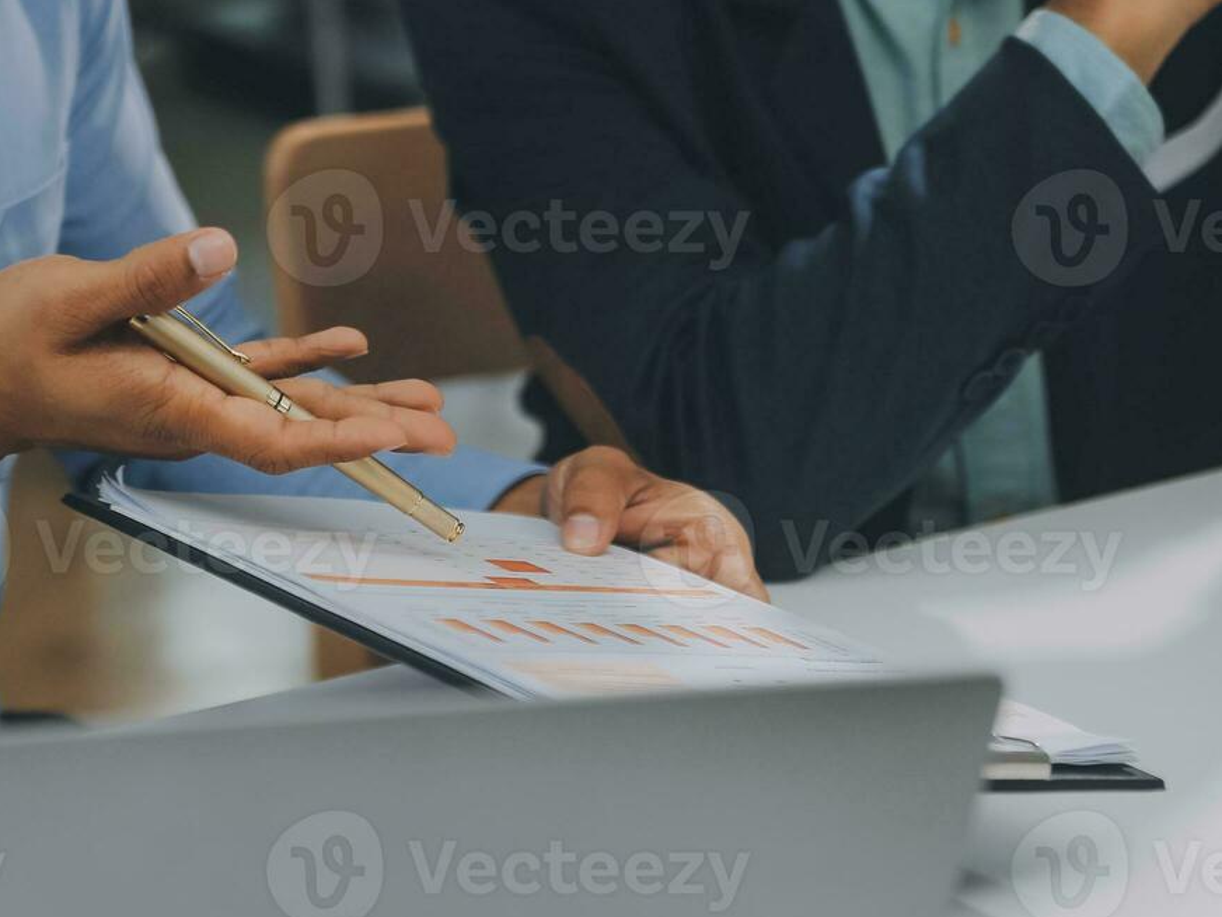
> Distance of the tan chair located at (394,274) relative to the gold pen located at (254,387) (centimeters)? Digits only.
51.0
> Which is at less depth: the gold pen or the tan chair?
gold pen
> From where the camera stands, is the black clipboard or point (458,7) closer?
black clipboard
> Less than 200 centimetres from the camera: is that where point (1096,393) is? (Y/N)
Y
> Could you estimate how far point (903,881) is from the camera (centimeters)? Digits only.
69.4
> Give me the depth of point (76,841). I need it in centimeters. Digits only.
64.2
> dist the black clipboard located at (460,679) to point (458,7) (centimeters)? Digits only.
55.0
